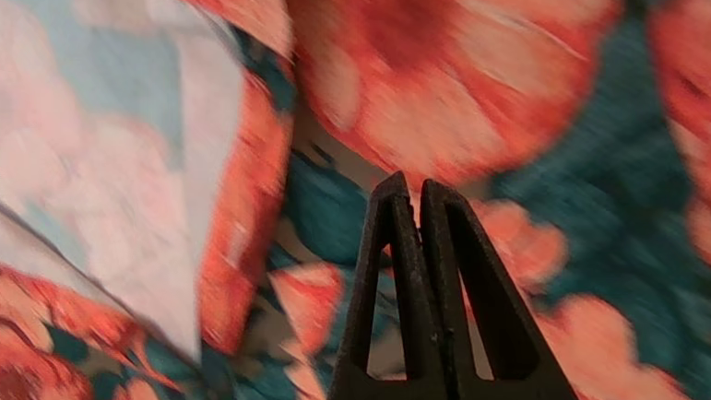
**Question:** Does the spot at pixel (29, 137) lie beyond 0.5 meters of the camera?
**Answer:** no

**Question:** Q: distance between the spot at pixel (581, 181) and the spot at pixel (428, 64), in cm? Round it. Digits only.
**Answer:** 5

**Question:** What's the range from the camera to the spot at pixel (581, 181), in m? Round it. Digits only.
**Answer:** 0.17

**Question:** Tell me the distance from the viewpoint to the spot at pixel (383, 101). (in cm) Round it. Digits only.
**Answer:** 19

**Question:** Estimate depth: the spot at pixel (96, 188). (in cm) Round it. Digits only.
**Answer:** 26

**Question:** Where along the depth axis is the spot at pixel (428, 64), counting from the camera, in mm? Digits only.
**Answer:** 169

